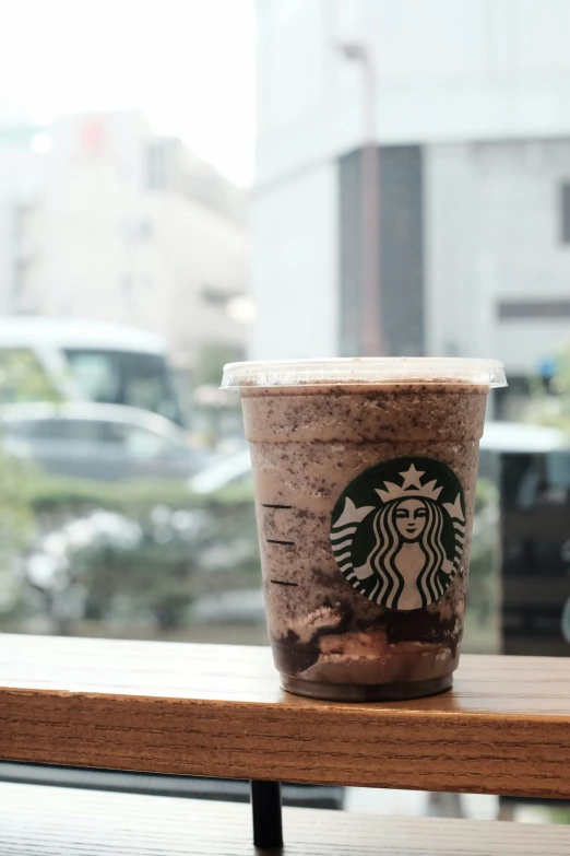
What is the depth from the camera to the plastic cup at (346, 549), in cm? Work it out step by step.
Opposite edges: (363, 357), (363, 700)
Physical size across the line of sight ~ 22.6 cm
Size in pixels = 700 - 357 = 343 px
Focal length ~ 1020 px
Depth = focal length * physical size / size in pixels = 1020 * 22.6 / 343 = 67.2 cm
